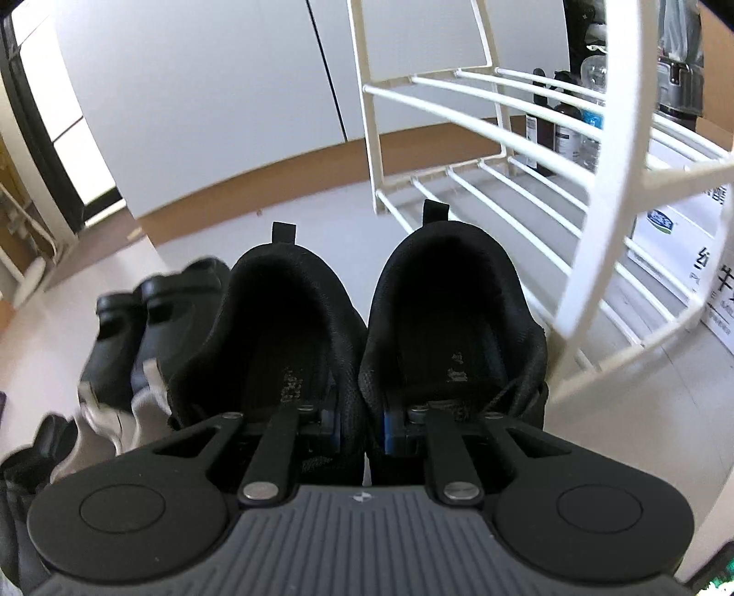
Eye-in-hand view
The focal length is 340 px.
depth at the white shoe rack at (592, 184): 11.3 centimetres
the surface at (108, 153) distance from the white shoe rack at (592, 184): 77.2 centimetres
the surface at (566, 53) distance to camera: 42.2 centimetres
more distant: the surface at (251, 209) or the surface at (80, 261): The surface at (80, 261)
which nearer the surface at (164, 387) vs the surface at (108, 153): The surface at (164, 387)
